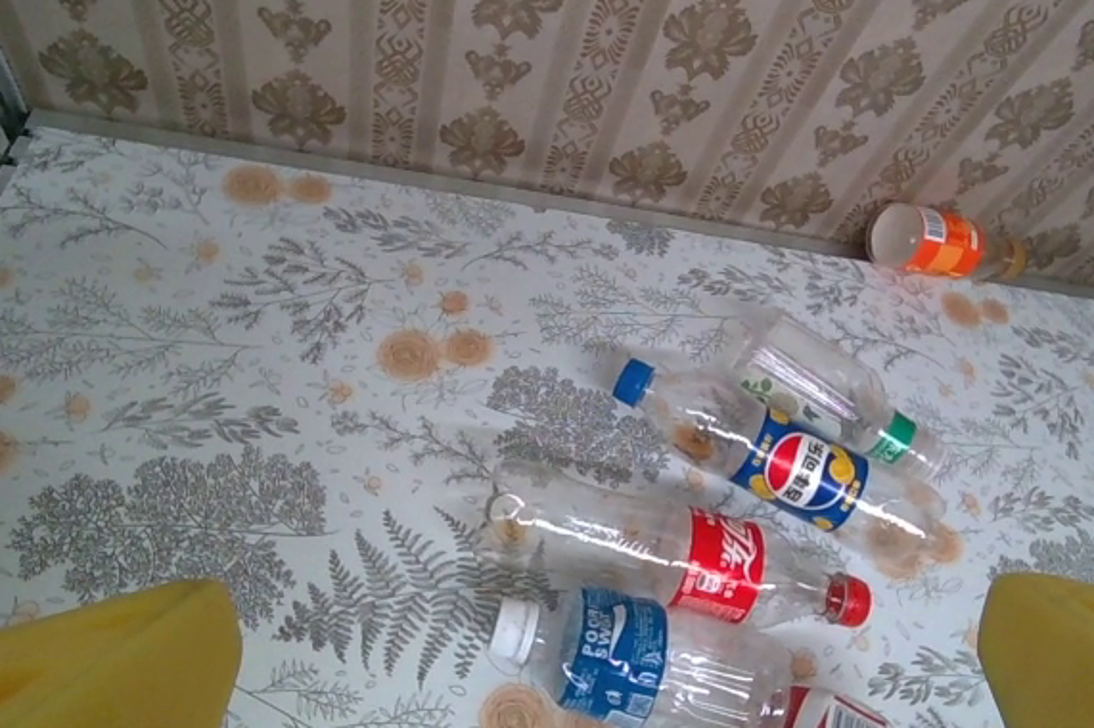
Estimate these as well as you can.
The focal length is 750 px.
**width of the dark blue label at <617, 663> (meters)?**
Approximately 0.047 m.

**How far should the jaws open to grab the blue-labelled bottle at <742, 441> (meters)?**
Around 0.054 m across.

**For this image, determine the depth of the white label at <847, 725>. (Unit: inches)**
The camera is 15.2 in from the white label at <847, 725>.

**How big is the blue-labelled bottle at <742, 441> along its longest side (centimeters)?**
My estimate is 23.8 cm.

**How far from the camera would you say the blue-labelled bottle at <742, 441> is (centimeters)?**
Estimated at 48.4 cm.

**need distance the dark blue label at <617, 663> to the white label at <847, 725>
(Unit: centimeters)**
They're about 12.7 cm apart.

